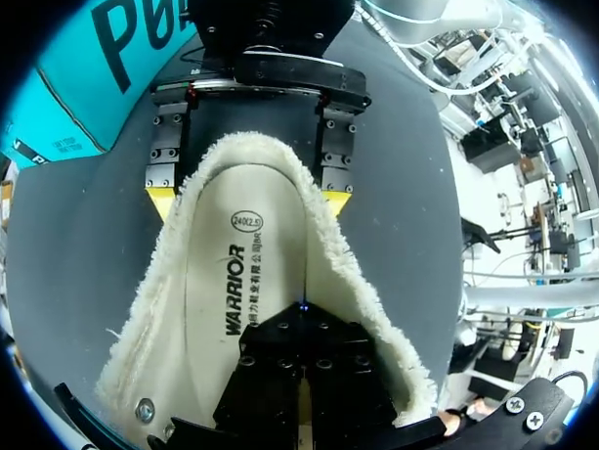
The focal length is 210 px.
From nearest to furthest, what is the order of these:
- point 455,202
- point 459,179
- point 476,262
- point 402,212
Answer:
1. point 402,212
2. point 455,202
3. point 476,262
4. point 459,179

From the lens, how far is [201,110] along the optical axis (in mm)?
141

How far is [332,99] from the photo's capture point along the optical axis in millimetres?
101

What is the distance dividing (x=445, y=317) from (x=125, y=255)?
303 mm

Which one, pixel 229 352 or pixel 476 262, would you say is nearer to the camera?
pixel 229 352

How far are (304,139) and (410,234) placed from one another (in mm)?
128

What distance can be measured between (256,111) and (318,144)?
0.08 metres

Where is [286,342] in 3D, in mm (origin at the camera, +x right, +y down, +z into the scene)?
(-5, 46, 71)

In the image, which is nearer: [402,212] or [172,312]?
[172,312]

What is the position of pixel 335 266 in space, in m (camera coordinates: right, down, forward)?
(0.016, 0.018, 0.089)

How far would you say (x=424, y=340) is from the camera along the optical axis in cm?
15.8

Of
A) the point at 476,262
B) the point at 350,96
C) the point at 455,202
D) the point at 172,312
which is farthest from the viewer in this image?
the point at 476,262

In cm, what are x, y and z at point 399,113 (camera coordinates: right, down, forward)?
(12.3, -13.9, 20.9)

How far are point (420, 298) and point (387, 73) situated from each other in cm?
30.9

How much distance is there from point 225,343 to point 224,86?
0.14 m

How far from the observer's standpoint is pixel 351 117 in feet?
0.37

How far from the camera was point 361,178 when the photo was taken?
16.8 cm

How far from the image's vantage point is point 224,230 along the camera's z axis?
0.10 m

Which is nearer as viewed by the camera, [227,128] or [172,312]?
[172,312]

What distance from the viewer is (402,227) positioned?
0.17 m

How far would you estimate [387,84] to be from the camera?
221 millimetres

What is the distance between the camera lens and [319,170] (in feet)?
0.38

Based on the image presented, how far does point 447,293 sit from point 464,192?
1.84 metres
